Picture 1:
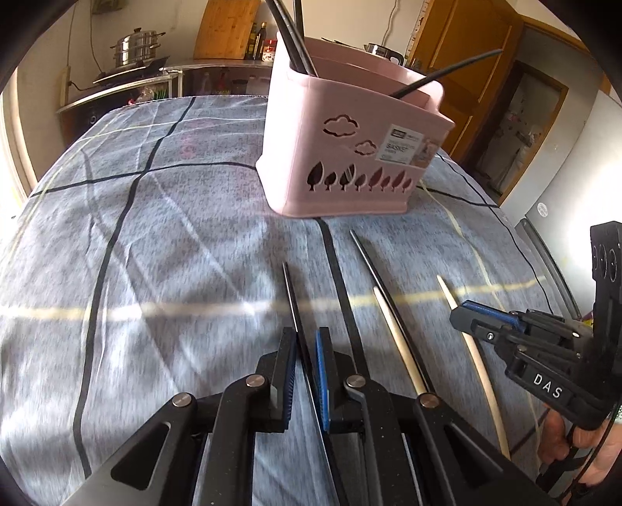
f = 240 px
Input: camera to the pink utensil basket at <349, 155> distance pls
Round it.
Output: It's about 6 inches away.
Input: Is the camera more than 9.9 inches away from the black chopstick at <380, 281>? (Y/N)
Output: N
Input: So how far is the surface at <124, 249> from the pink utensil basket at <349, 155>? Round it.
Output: I'd say 7 inches.
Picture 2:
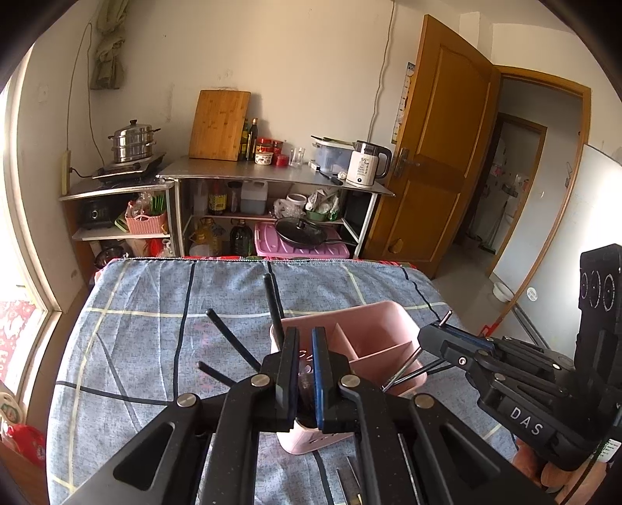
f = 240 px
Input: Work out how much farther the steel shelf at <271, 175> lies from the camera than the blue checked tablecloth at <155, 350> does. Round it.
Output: My estimate is 32 inches.
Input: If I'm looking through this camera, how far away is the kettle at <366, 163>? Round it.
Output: About 42 inches.
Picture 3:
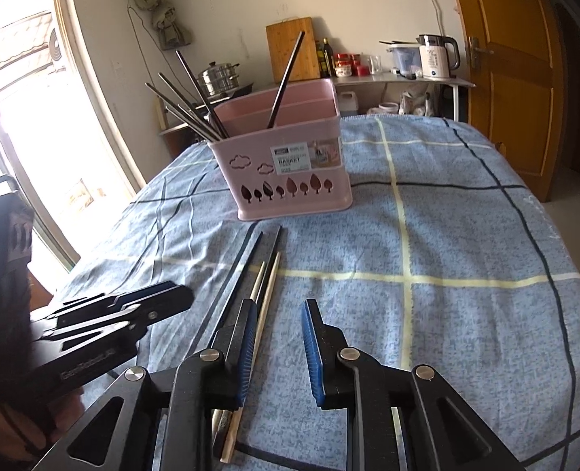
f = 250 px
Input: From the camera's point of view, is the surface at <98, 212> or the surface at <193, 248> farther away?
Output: Looks like the surface at <98, 212>.
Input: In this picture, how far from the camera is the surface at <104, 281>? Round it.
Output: It's roughly 11 inches from the lens.
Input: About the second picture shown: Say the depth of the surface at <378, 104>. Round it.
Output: About 50 inches from the camera.
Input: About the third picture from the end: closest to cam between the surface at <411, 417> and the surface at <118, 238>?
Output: The surface at <411, 417> sits closer.
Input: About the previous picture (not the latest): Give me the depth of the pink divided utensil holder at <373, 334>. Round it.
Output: Estimated at 10 inches.
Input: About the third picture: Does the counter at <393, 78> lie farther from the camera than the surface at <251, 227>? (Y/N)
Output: Y
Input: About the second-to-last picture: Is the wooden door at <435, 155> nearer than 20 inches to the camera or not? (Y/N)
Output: N
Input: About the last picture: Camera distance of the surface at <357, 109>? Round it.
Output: 54 inches or so.
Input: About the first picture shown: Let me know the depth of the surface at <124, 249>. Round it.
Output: 5 inches or so.
